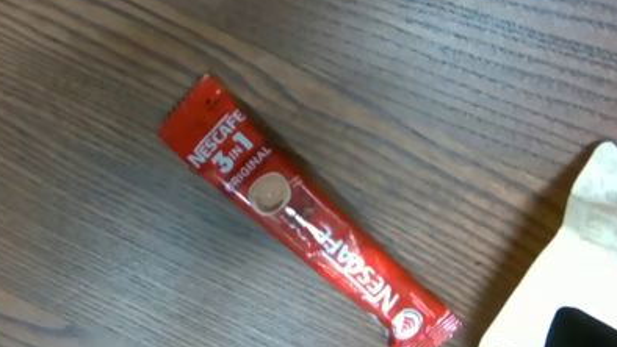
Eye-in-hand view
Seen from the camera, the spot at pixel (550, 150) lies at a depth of 22 cm.
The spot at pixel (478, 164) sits 22 cm from the camera.
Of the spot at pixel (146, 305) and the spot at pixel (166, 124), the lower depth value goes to the spot at pixel (166, 124).
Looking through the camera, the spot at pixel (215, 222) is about 23 cm away.
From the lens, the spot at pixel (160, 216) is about 23 cm away.
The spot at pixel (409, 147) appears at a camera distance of 22 cm.
